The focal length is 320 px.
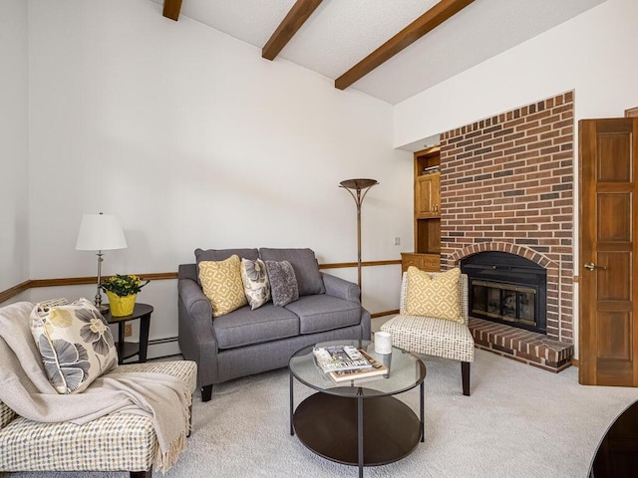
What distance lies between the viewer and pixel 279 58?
3426 millimetres

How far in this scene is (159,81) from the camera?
2.83 meters

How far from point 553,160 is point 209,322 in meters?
3.11

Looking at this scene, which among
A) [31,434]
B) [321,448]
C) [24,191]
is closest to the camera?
[31,434]

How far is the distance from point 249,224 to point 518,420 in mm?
2622

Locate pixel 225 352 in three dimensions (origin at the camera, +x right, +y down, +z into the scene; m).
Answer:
(-0.63, 0.76, 2.16)

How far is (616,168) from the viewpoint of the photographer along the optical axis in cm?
230

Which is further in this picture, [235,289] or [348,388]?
[235,289]

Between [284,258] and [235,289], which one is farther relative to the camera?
[284,258]

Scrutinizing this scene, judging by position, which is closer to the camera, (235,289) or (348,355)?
(348,355)

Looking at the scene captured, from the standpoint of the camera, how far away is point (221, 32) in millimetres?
3100

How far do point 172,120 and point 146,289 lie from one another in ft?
4.97

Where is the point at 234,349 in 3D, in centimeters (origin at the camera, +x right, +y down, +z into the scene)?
(-58, 76, 220)

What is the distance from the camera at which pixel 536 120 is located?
9.45 ft

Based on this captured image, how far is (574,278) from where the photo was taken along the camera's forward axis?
2656mm

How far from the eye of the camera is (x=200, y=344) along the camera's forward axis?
2.06m

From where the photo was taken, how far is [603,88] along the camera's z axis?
8.09ft

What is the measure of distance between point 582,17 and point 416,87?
1590mm

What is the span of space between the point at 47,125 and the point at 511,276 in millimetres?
4215

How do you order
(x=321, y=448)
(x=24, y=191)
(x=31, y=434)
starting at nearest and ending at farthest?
(x=31, y=434)
(x=321, y=448)
(x=24, y=191)

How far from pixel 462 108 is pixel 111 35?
133 inches

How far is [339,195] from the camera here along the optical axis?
12.6 feet

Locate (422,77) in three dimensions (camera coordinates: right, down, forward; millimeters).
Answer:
(1163, -1826, 3605)
